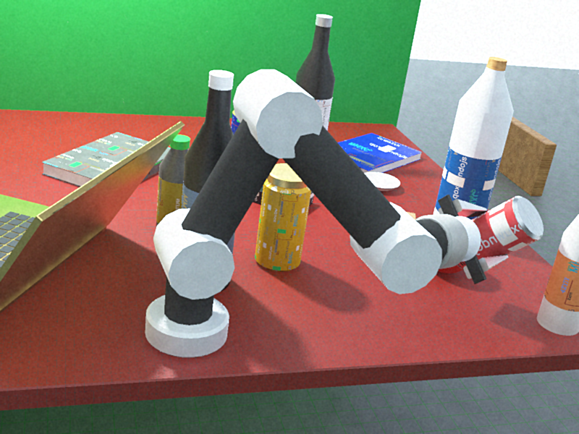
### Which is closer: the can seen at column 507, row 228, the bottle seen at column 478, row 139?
The can is nearer the lens.

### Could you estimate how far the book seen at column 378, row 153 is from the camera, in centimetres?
159 cm from the camera.

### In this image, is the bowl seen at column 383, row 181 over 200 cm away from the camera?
No.

